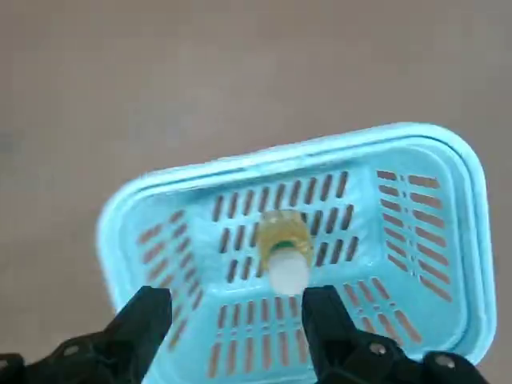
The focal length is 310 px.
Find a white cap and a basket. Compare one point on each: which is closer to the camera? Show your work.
White cap: pixel (289, 270), depth ≈ 28.0 cm
Basket: pixel (390, 198), depth ≈ 38.0 cm
Comparison: 28.0 < 38.0
Closer: white cap
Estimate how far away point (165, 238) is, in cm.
34.6
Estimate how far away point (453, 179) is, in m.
0.257
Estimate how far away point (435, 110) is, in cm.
41.3
